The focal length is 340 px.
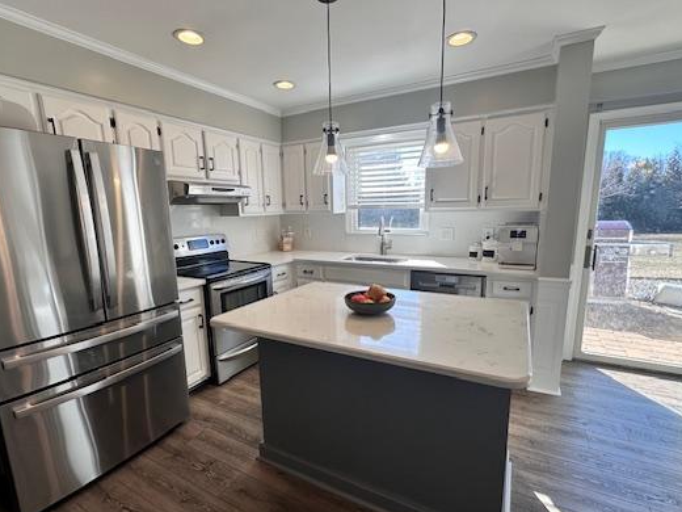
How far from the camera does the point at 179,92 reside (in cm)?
286

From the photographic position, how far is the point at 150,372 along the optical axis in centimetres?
207

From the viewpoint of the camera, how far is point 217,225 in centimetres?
351

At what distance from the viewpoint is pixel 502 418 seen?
4.42 ft

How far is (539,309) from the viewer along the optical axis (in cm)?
267

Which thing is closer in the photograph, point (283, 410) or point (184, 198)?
point (283, 410)

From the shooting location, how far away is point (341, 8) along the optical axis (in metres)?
2.00

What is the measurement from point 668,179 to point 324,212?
304 centimetres

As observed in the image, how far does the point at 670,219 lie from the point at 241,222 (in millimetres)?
3959

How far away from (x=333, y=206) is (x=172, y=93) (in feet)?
5.90

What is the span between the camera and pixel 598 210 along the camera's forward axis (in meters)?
3.13

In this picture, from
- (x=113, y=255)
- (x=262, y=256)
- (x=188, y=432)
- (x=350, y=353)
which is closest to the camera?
(x=350, y=353)

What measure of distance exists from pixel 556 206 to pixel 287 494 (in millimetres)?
2568

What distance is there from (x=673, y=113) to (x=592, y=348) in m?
2.06

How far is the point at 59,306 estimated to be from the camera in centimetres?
163

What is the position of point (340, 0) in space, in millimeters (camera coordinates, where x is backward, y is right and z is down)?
(-1926, -11, -1370)

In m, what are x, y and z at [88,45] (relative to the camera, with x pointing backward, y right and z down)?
(-2.25, -1.65, -1.36)

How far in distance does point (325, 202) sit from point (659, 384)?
3366mm

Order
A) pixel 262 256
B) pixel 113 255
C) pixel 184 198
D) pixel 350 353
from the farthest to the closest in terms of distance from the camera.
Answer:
pixel 262 256
pixel 184 198
pixel 113 255
pixel 350 353

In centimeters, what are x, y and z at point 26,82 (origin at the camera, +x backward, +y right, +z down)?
(-198, -183, -100)

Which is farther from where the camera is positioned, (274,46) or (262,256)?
(262,256)

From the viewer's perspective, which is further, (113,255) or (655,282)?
(655,282)

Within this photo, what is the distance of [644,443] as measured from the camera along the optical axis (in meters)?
2.13
